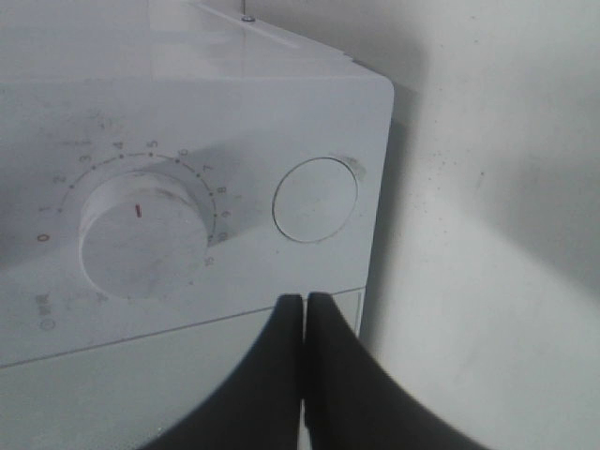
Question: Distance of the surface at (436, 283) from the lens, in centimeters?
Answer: It's roughly 18.9 centimeters from the lens.

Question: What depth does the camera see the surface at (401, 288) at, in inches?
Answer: About 8.3 inches.

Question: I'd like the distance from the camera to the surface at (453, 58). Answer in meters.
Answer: Estimated at 0.167 meters.

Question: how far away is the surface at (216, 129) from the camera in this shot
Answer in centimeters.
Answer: Estimated at 15.0 centimeters.

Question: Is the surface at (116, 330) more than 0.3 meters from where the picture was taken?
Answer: no

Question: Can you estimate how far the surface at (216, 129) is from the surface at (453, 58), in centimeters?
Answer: Close to 8.8 centimeters.

